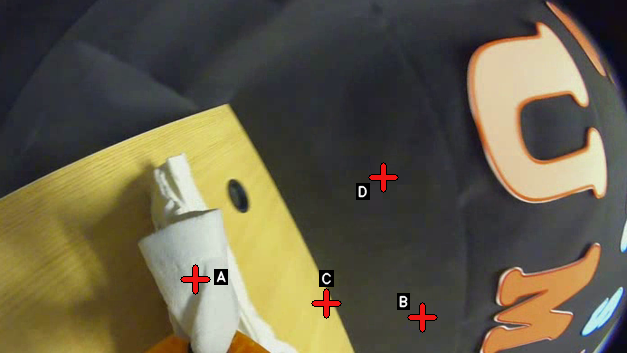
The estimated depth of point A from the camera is 4.2 inches.
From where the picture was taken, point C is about 24.3 inches away.
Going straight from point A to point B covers 25.4 inches.
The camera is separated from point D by 20.0 inches.
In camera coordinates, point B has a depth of 22.7 inches.
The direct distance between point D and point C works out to 13.9 inches.
